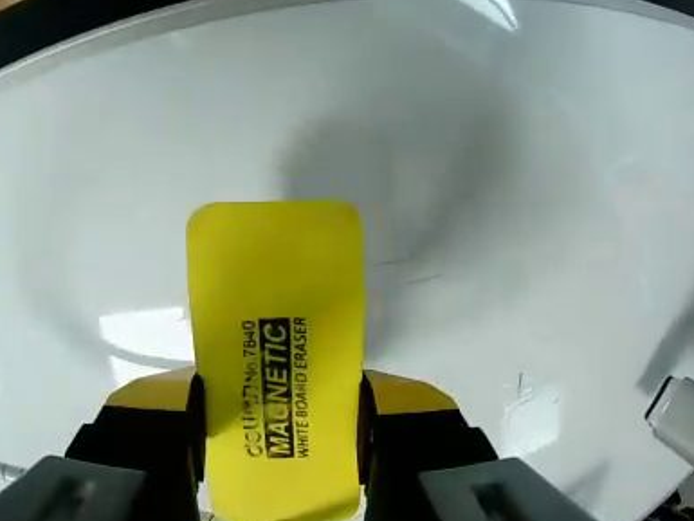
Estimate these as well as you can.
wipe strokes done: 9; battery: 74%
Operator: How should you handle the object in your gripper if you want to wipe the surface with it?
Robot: Keep a firm, steady grip on its sides and press its wiping face flat and gently against the surface.
Operator: Along the viewing direction, how far away is point (235,487)?
Robot: 0.094 meters
Operator: What is the distance between the camera and the eraser at (274,291)?
Robot: 0.094 meters
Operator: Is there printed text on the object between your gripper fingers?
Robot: Yes, there is.
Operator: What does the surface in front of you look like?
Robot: It is a glossy white surface with reflections and a few dark marks on it.
Operator: I'd like the distance from the camera to point (523,33).
Robot: 0.182 meters
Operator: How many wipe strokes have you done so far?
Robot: 9 wipe strokes
Operator: Tell me the distance between the camera and point (36,435).
Robot: 0.171 meters
